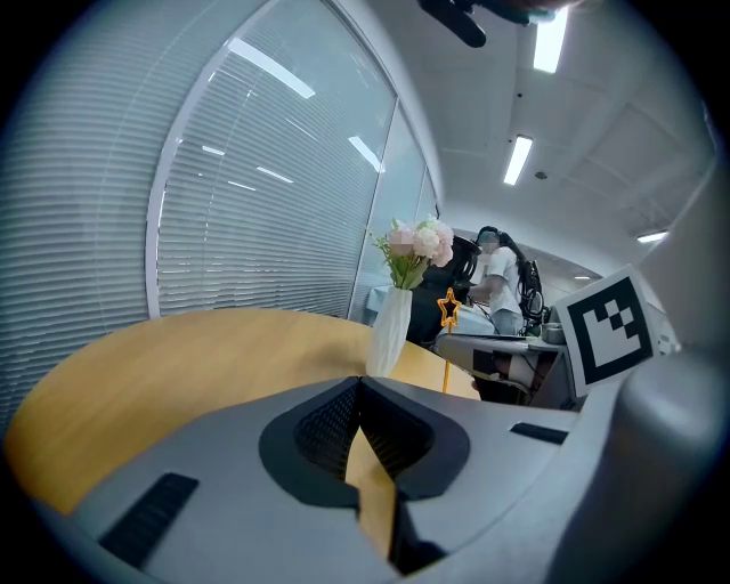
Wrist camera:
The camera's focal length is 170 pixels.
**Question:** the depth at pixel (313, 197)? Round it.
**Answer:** Roughly 72 cm.

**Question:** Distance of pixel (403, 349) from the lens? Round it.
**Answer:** Maybe 55 cm.

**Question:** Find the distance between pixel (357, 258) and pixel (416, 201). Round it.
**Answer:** About 136 cm.

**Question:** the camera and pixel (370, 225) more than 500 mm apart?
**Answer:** yes

